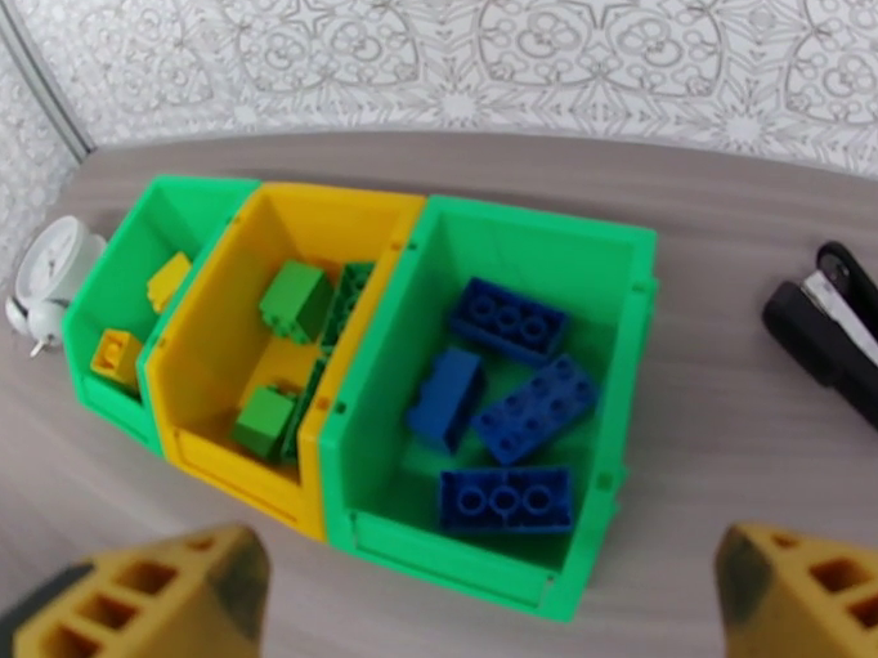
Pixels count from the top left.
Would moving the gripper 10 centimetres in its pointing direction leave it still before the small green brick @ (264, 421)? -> yes
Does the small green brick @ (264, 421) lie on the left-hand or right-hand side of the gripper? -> left
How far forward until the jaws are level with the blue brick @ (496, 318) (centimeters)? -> 20.7
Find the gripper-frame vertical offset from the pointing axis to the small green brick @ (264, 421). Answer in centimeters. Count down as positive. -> 11.0
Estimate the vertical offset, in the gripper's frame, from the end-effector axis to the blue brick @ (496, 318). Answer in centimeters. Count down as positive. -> 6.5
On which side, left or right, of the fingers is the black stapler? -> right
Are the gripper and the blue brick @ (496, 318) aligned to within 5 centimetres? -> no
